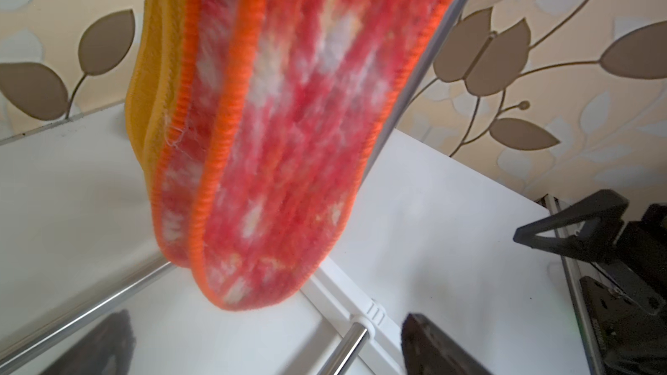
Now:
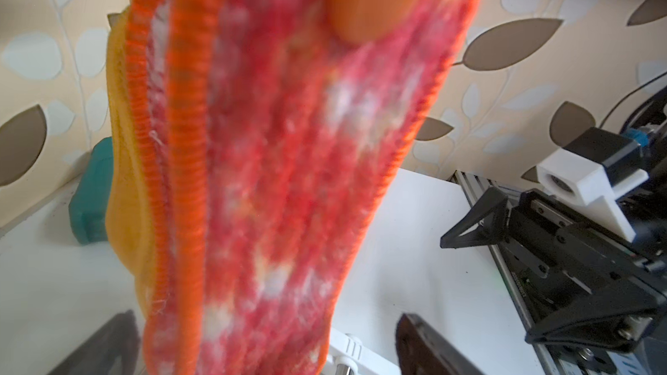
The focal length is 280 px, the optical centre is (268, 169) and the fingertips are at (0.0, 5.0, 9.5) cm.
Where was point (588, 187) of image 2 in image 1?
out of view
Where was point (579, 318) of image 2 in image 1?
out of view
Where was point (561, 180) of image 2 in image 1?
out of view
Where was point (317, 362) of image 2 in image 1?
[336, 226]
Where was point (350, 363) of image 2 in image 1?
[367, 325]
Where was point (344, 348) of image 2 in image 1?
[365, 309]
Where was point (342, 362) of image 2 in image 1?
[359, 321]
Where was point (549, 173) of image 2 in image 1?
out of view
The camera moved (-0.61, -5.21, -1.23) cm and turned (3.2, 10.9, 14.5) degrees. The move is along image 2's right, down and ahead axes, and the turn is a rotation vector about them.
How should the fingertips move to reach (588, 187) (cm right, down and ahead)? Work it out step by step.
In image 1: out of view, so can't triangulate
Depth by eye: about 20.6 cm
Right of the camera = (x - centre x) * depth / focal length = (588 - 268) * 20.6 / 280 = 23.5 cm
Down from the camera = (y - centre y) * depth / focal length = (187 - 169) * 20.6 / 280 = 1.3 cm
Offset = (right, down, depth) - fingertips = (23.5, 1.3, 20.6) - (0.0, 5.0, 9.5) = (23.5, -3.7, 11.1) cm
Would the fingertips close on that exact spot? no
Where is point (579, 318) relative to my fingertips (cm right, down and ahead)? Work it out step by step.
In image 1: out of view, so can't triangulate
Depth by eye: about 21.2 cm
Right of the camera: about 23.6 cm
Down from the camera: about 10.6 cm
Offset = (right, down, depth) - fingertips = (23.6, 10.6, 21.2) - (0.0, 5.0, 9.5) = (23.6, 5.6, 11.7) cm
Would the fingertips close on that exact spot? no
